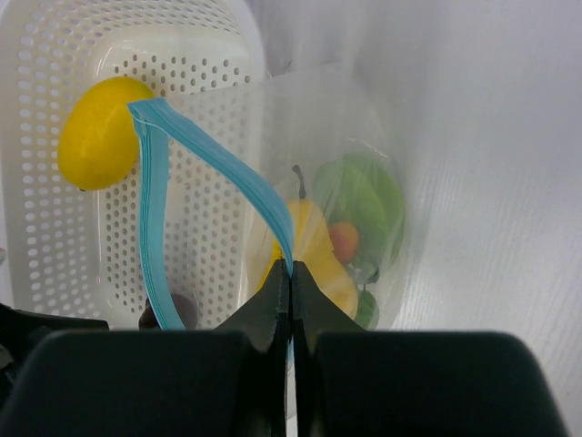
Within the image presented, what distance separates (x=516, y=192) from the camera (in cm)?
26.5

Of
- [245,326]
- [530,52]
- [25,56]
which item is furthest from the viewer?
[25,56]

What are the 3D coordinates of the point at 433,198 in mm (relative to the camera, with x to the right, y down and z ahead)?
(111, -19, 283)

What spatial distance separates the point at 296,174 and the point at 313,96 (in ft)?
0.212

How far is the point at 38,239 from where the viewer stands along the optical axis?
1.104 ft

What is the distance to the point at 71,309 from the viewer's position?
374mm

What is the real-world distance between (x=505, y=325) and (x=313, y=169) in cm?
20.1

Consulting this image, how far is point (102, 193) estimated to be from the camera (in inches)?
14.74

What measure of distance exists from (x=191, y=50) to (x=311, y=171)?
0.506 feet

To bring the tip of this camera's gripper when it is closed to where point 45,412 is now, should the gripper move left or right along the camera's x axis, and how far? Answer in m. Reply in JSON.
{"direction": "left", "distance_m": 0.019}

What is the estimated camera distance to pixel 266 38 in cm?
29.7

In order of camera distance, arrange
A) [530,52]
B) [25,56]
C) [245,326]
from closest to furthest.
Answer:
1. [245,326]
2. [530,52]
3. [25,56]

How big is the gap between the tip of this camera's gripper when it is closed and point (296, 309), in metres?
0.056

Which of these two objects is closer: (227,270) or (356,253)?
(356,253)

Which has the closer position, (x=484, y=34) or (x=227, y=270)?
(x=484, y=34)

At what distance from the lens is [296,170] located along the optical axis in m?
0.293

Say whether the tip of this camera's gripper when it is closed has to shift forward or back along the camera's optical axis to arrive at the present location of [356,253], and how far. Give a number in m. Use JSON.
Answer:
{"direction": "forward", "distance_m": 0.140}

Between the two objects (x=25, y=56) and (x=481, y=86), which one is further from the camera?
(x=25, y=56)

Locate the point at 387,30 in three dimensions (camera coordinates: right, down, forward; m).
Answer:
(0.071, -0.146, 0.270)

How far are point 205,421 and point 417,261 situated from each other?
0.289 m

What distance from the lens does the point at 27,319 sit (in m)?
0.272

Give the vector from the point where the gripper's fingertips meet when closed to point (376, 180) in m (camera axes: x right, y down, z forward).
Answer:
(0.068, -0.053, 0.138)

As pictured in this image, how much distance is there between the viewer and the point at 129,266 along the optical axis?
0.383 metres

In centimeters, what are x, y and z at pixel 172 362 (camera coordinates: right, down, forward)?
(-1.1, 1.3, 3.3)

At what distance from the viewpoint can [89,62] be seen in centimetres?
33.6

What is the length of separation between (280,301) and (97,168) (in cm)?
28.0

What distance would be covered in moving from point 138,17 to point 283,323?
319mm
